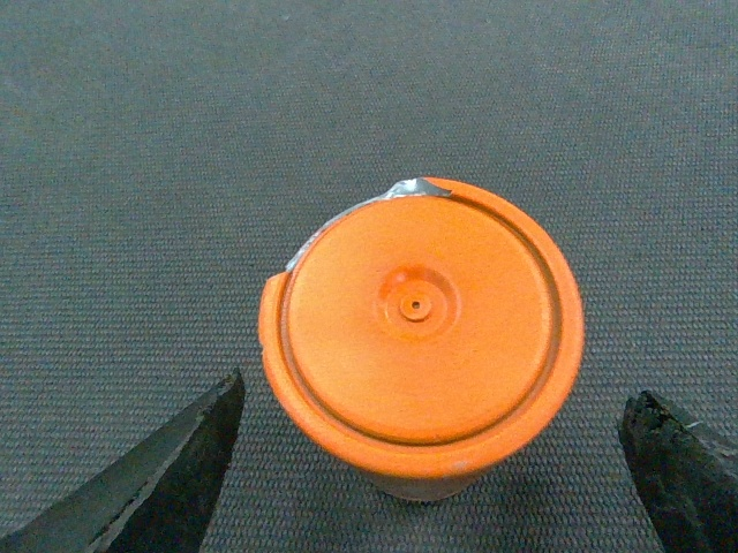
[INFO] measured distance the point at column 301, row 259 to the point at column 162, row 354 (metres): 0.095
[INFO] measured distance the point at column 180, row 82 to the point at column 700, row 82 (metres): 0.224
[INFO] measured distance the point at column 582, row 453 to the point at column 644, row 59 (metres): 0.173
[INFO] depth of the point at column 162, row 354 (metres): 0.147
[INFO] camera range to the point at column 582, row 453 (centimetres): 12.3
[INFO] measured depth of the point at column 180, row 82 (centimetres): 21.0
